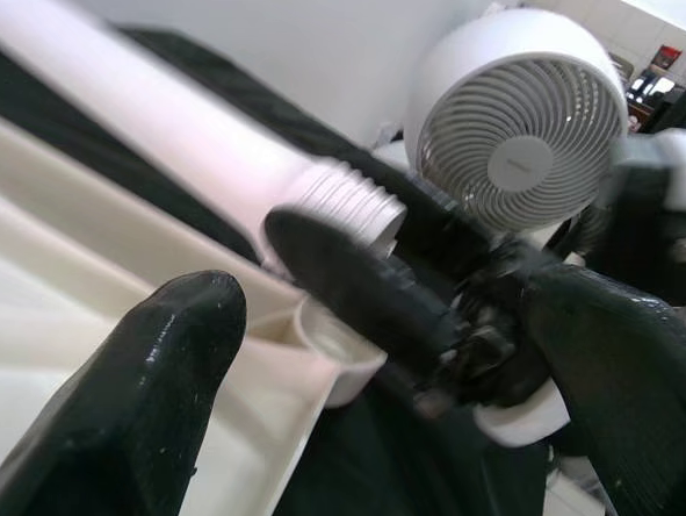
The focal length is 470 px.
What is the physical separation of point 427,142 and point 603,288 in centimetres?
50.5

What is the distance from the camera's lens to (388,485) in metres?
0.205

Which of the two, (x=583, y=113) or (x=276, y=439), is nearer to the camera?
(x=276, y=439)

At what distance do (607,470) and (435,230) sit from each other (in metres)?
0.106

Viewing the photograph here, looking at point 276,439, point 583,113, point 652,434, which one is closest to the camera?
point 652,434

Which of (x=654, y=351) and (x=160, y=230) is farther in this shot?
(x=160, y=230)

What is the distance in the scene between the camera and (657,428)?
0.065 m

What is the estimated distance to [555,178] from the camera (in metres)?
0.541

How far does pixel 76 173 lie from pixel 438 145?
0.414 m

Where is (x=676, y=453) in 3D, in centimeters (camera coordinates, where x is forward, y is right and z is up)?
(6.2, 4.4, -2.6)

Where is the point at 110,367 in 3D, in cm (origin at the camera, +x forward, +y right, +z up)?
(6.1, -3.0, -1.4)

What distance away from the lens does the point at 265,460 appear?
0.189m

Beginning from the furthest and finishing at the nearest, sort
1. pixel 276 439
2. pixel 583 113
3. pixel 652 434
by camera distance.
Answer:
pixel 583 113 > pixel 276 439 > pixel 652 434

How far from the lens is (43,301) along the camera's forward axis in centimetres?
20.6

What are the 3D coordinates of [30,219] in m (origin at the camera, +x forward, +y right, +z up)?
(0.223, -0.149, 0.019)

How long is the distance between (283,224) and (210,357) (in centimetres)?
6.8

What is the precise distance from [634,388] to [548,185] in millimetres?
527

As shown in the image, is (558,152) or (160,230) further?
(558,152)

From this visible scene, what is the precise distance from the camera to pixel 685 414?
61mm

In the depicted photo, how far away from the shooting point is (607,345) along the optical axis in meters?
0.076

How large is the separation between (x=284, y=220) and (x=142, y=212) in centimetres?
14.1

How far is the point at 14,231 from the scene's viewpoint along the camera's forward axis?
21.7cm

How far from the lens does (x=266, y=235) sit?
0.161 metres
